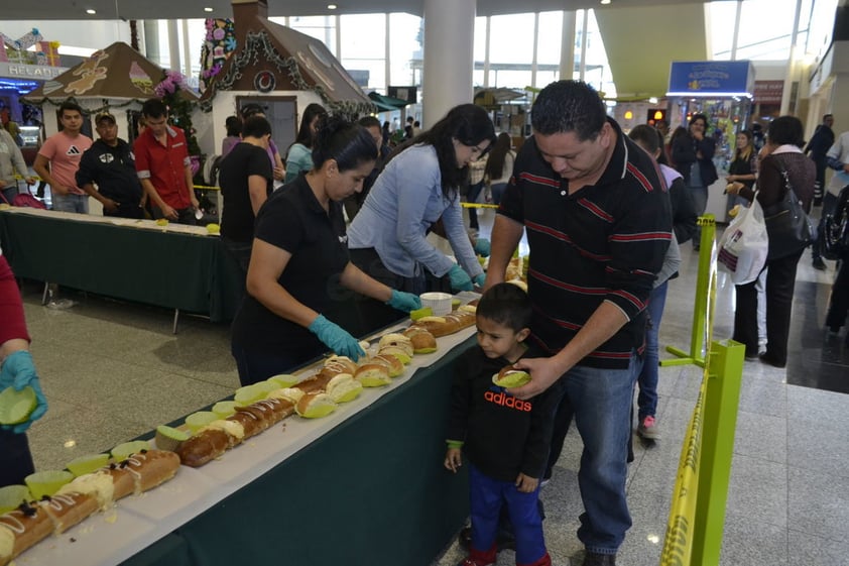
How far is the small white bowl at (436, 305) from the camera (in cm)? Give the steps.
Opposite edges: (421, 302), (452, 302)
Actual size ~ 13.7 cm
Apparent size = 452 - 421 = 31 px
Focal length ~ 590 px
Depth = focal length * actual size / apparent size = 590 * 13.7 / 31 = 260.7 cm
